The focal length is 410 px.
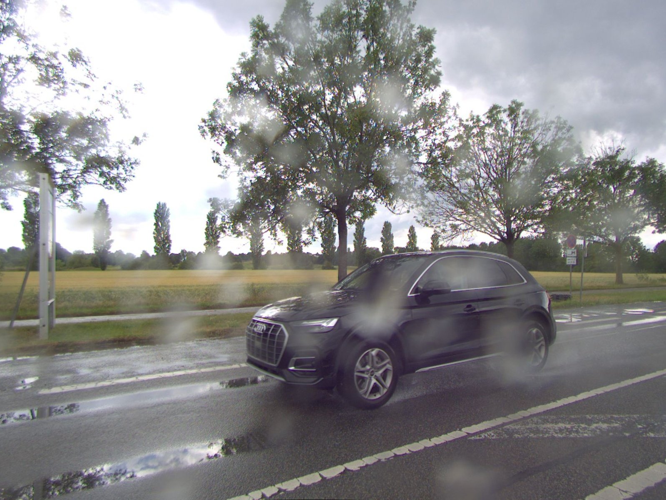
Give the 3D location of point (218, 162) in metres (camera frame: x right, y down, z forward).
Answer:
(-5.44, -3.99, 19.22)

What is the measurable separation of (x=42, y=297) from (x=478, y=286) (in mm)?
8301

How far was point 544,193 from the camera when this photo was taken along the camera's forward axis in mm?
28584

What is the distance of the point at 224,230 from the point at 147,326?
819 cm

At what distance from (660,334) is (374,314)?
6.93 metres

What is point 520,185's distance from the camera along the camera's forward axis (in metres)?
24.1

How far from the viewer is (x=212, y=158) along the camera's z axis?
1934cm

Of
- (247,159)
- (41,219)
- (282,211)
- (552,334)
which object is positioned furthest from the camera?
(282,211)

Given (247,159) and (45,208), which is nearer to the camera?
(45,208)

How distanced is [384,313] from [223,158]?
655 inches

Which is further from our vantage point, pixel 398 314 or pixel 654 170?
pixel 654 170

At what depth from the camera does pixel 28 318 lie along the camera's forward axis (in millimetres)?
11003

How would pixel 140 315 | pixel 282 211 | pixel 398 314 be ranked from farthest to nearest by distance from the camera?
pixel 282 211 > pixel 140 315 > pixel 398 314

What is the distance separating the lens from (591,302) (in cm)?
1773

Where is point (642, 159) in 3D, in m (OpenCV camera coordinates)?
(24.61, -6.89, 33.72)

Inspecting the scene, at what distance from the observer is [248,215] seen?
59.1 ft

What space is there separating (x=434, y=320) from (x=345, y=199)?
15510 millimetres

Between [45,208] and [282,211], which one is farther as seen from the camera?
[282,211]

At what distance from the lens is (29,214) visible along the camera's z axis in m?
8.04

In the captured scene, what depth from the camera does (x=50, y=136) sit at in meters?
12.5

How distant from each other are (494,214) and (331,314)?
25898 mm

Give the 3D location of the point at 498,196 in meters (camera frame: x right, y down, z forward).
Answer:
(9.57, -3.01, 24.21)

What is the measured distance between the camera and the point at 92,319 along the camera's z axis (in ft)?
34.4
